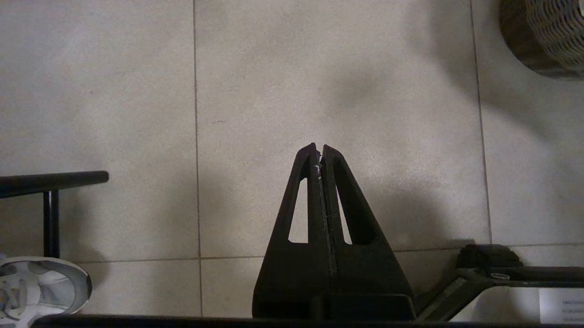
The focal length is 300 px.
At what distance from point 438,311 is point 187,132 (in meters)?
0.53

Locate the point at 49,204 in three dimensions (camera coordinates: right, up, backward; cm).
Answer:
(-41.3, -6.9, -49.3)

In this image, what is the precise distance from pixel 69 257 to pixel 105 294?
10.9cm

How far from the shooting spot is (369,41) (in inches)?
24.11

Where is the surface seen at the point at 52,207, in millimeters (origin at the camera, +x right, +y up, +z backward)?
(-408, -73, -493)

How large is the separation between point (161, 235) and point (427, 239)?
0.54 metres

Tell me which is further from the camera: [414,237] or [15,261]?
[414,237]

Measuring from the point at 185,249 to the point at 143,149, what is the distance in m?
0.22

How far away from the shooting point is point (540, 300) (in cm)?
34.4

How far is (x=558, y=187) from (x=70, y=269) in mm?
903

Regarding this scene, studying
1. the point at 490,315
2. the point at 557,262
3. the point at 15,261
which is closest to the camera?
the point at 490,315

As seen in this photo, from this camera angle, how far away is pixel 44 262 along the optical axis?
1.490ft

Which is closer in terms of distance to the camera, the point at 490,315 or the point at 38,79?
the point at 490,315

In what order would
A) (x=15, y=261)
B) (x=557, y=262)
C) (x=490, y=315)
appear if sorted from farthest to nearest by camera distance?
(x=557, y=262)
(x=15, y=261)
(x=490, y=315)

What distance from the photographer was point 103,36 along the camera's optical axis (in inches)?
24.48

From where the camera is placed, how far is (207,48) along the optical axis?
2.027 feet

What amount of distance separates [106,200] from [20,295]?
0.23 metres

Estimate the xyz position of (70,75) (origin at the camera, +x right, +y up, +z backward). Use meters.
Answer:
(-0.474, 0.186, -0.620)

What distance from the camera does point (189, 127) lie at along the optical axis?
612mm

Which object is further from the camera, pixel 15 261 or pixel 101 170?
pixel 101 170

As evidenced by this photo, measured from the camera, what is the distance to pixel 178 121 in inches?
24.12

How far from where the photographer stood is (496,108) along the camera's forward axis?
1.971 feet

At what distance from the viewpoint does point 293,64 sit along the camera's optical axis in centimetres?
61.4
